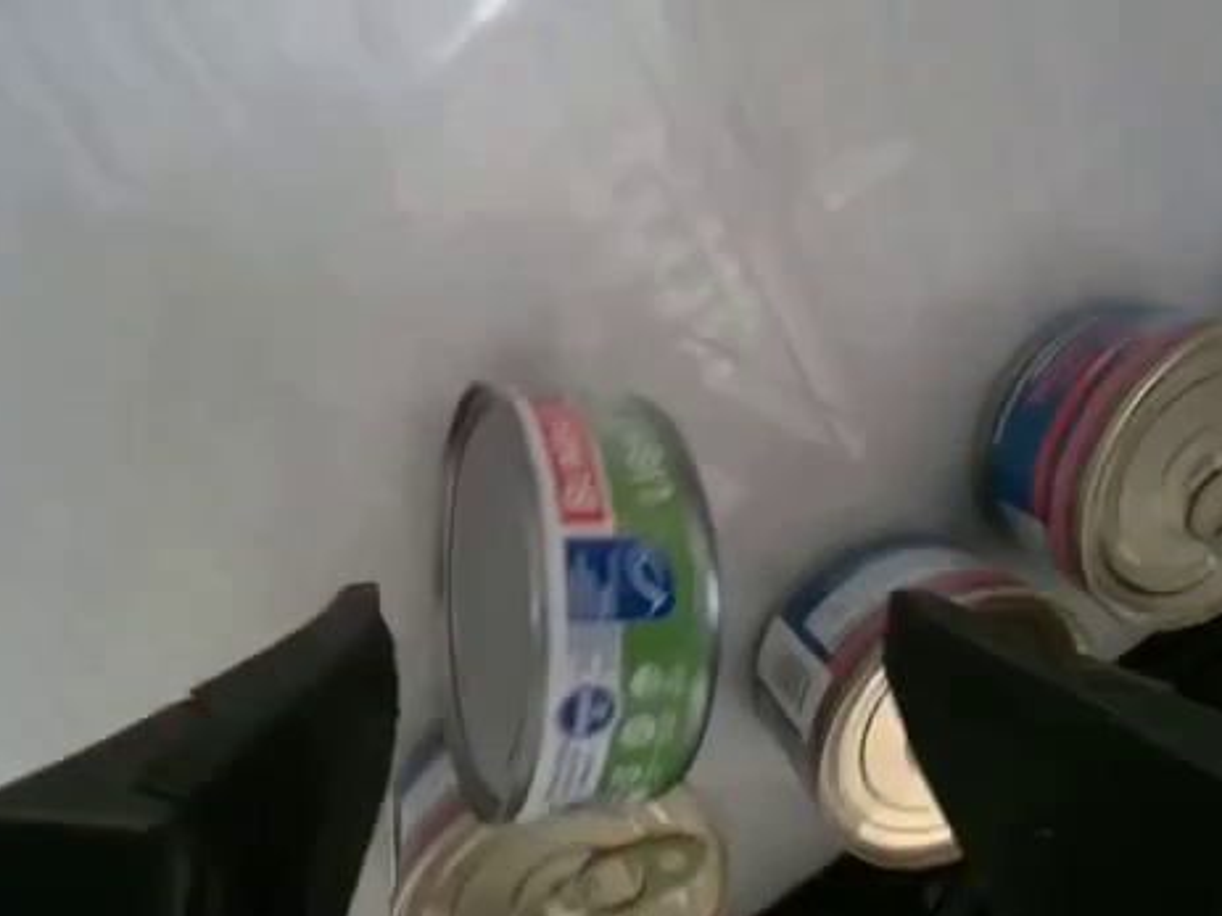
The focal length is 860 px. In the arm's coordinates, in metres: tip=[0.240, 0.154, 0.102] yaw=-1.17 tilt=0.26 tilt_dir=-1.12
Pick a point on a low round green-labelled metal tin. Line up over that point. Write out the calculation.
Low round green-labelled metal tin: pixel (576, 605)
Spot straight below the gripper: (602, 541)
Offset right in the picture ~ -0.004 m
Offset up in the picture ~ -0.008 m
Picture right, in the arm's axes = (cos(yaw), sin(yaw)) = (cos(-1.17), sin(-1.17)) = (0.390, -0.921)
Picture up, in the arm's axes = (-sin(yaw), cos(yaw)) = (0.921, 0.390)
Move = offset right * picture right + offset up * picture up = -0.004 * (0.390, -0.921) + (-0.008) * (0.921, 0.390) = (-0.009, 0.001) m
Target = tip + move = (0.240, 0.154) + (-0.009, 0.001) = (0.231, 0.155) m
Length of the move = sqrt((-0.009)**2 + 0.001**2) = 0.009 m
Lined up already (within 0.02 m)? 0.009 < 0.02, so yes
